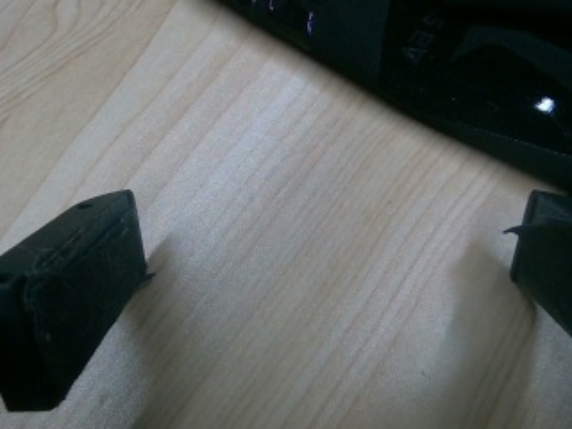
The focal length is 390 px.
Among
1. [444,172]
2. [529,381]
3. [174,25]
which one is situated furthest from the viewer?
[174,25]

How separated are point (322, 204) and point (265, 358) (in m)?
0.04

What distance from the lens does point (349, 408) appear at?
8.5 cm

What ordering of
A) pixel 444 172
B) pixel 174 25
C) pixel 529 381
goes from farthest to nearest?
pixel 174 25
pixel 444 172
pixel 529 381

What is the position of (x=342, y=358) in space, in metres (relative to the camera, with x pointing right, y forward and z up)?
(0.013, 0.089, -0.033)

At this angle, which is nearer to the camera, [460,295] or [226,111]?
[460,295]

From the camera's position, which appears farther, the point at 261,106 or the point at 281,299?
the point at 261,106

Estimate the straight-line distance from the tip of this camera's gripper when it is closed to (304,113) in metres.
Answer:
0.03

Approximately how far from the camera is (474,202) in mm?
103

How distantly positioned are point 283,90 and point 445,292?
0.07 meters

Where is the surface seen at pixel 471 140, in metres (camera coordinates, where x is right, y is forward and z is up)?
(0.052, 0.107, 0.021)

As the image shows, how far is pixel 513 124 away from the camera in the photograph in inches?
4.04

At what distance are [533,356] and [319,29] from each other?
0.11 metres

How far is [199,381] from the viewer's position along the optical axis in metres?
0.09

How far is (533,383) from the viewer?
0.09 m

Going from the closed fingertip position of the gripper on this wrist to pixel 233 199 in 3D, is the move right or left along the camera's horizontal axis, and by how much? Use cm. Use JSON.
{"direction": "left", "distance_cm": 2.9}

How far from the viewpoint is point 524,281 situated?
0.280 ft

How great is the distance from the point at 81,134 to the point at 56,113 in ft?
0.04

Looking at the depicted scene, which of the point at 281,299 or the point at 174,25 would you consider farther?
the point at 174,25

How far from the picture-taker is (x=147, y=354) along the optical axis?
3.57 inches

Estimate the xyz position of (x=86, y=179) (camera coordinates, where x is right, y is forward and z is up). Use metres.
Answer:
(-0.055, 0.109, 0.010)

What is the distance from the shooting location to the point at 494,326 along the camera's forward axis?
0.298 ft

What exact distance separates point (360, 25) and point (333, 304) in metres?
0.08

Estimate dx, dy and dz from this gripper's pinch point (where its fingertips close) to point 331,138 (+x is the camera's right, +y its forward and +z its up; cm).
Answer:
(-0.1, 0.0, 2.4)

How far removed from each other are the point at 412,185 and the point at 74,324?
0.08 meters

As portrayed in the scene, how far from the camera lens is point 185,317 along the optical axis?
0.09 metres

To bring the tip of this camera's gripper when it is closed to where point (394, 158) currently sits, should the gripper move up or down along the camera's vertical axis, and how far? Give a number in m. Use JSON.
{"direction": "up", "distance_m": 0.018}
